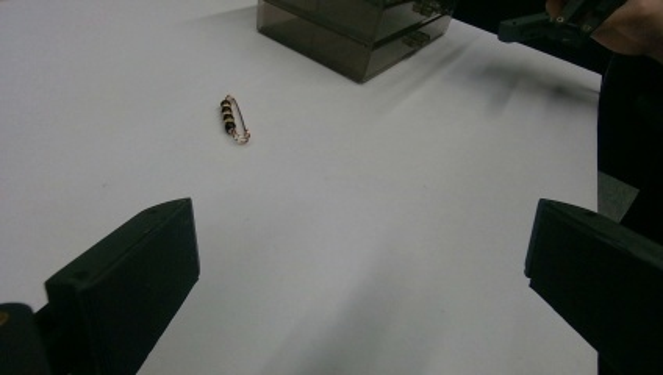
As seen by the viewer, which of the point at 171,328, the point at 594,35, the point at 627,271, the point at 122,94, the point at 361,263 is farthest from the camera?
the point at 594,35

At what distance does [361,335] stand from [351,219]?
6.8cm

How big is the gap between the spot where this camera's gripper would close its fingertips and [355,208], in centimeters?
9.6

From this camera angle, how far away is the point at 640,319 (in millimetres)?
62

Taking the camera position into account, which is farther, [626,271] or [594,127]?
[594,127]

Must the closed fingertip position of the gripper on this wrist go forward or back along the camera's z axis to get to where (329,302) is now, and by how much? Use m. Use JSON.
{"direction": "forward", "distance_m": 0.050}

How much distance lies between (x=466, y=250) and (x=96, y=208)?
20.6cm

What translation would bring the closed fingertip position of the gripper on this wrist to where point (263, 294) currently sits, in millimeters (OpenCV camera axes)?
(-42, 43, 46)

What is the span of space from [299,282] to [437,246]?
0.283 feet

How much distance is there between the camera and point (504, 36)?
0.32 metres

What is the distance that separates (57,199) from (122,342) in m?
0.15

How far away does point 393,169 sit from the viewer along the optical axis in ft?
0.80

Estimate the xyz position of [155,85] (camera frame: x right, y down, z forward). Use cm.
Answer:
(-13.2, -7.7, 25.3)

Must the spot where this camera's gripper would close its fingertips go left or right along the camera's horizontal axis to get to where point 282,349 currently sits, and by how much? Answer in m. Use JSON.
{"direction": "left", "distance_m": 0.031}

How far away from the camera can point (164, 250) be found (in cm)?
7.4

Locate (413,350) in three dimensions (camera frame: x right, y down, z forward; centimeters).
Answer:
(3.8, 7.5, 15.5)

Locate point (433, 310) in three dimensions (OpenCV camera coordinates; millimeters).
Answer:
(52, 62, 172)

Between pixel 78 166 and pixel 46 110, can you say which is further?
pixel 46 110

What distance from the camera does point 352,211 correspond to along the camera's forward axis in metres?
0.21

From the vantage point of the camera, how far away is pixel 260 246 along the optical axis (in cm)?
17.7

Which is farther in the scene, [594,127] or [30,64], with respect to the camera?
[594,127]

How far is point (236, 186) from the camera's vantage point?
20.1cm

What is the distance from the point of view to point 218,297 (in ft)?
0.50

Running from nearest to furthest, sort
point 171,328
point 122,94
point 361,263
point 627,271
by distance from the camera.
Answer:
1. point 627,271
2. point 171,328
3. point 361,263
4. point 122,94

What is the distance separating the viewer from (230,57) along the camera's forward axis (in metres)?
0.30

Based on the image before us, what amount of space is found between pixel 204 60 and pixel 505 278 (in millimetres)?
283

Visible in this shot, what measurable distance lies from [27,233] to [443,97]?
1.078ft
